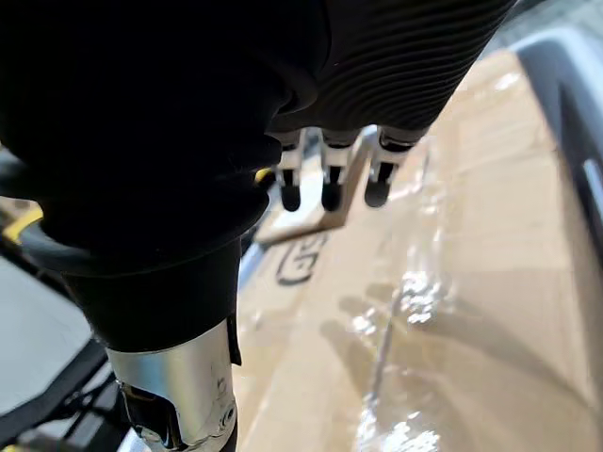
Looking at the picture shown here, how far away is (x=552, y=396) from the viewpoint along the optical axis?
123 mm

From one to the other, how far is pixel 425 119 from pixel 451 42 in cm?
3.1

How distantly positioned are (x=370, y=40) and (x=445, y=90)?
3.3 cm

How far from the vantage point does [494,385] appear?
138 mm

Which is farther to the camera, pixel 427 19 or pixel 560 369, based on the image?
pixel 560 369

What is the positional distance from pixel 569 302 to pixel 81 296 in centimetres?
20.1

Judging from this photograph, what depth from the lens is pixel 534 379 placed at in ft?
0.430

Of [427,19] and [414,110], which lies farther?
[414,110]

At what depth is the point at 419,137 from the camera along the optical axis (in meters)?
0.111

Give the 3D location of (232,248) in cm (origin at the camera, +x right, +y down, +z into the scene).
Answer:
(-1.6, 0.3, 7.4)

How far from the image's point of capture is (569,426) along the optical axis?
114mm

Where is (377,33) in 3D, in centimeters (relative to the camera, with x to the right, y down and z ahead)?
(1.8, -4.6, 6.4)

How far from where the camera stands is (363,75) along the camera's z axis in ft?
0.246

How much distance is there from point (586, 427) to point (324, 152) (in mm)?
161

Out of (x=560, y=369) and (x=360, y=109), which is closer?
(x=360, y=109)

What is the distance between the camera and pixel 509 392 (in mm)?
133

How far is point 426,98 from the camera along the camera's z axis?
85mm

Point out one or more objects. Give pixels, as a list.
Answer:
- cardboard box [453, 311]
